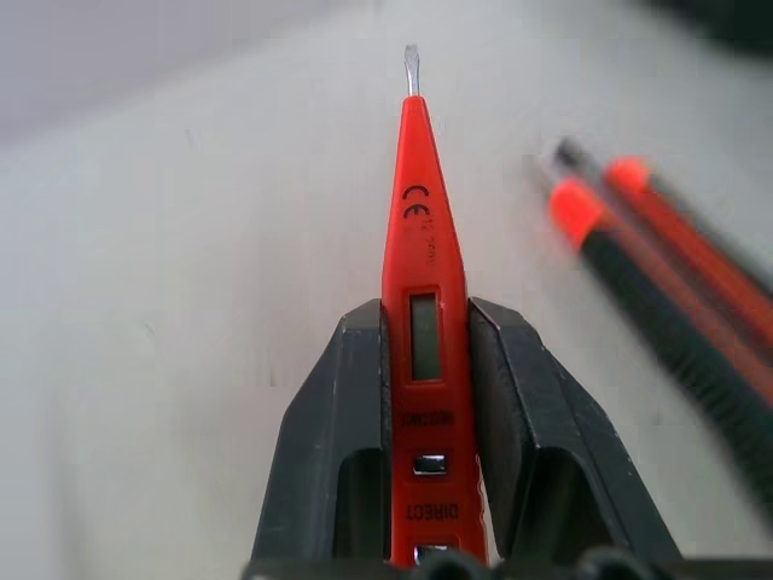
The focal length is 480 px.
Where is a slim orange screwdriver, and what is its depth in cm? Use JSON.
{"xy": [423, 279], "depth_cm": 8.9}
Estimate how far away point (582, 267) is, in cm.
12.8
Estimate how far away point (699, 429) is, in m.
0.104
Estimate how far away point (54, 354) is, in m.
0.131
